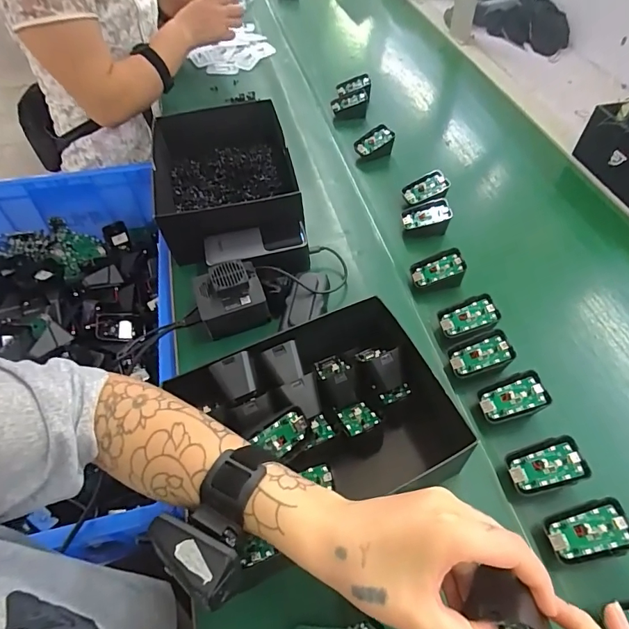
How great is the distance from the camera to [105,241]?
2.903 feet

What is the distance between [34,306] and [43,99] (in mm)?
447

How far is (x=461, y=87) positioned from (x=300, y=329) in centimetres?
101.2

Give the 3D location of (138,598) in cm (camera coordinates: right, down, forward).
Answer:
(-15.1, 24.7, 37.6)

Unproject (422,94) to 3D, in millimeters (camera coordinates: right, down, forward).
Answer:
(241, -481, 931)

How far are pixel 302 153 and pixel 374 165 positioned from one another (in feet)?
0.424

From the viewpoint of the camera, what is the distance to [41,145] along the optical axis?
983 mm

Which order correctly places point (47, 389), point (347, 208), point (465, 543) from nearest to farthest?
point (465, 543)
point (47, 389)
point (347, 208)

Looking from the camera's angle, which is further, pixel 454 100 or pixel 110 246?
pixel 454 100

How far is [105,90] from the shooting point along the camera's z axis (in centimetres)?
78.3

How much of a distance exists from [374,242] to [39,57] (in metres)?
0.641

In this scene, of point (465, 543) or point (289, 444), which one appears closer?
point (465, 543)

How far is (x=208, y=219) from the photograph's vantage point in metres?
0.561

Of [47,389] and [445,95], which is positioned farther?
[445,95]

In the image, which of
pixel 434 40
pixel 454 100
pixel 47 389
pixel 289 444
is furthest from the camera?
pixel 434 40

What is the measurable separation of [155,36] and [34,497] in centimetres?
84.4

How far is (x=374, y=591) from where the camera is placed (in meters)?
0.234

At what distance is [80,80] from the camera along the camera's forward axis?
30.07 inches

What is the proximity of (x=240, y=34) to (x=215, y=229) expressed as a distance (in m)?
0.706

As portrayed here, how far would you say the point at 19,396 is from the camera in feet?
0.919

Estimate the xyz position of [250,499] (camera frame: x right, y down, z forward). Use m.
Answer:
(-0.041, 0.121, 0.279)

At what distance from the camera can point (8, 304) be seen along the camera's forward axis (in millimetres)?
756

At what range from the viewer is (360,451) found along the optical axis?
0.414 metres
